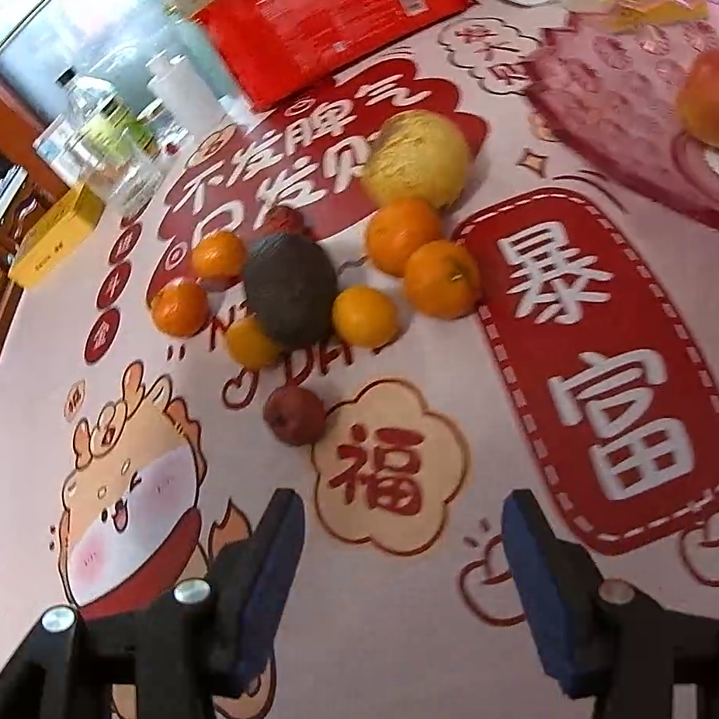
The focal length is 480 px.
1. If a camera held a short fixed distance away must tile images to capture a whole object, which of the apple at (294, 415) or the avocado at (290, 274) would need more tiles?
The avocado
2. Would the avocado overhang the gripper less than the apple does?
No
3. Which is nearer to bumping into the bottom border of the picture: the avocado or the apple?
The apple
